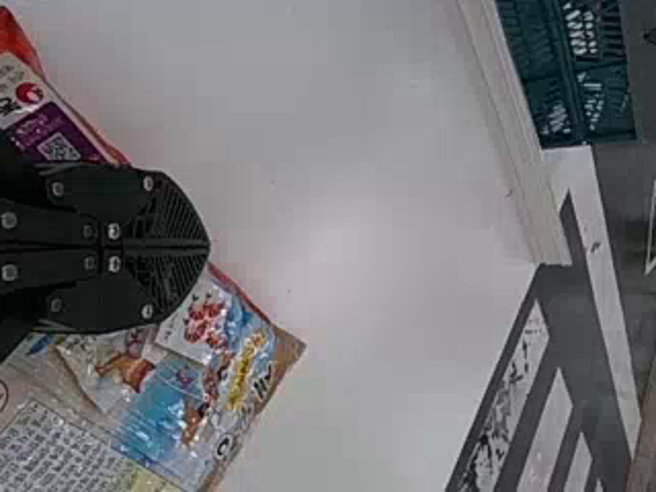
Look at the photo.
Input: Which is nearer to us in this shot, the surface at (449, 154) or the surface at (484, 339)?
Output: The surface at (449, 154) is in front.
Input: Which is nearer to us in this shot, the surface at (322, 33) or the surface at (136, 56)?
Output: The surface at (136, 56) is in front.
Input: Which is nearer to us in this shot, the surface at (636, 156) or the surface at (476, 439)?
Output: The surface at (476, 439) is in front.
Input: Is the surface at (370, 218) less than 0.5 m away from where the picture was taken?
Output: yes
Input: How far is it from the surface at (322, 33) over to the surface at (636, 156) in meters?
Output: 5.09 m
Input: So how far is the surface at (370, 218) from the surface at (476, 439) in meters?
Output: Somewhere around 2.19 m.
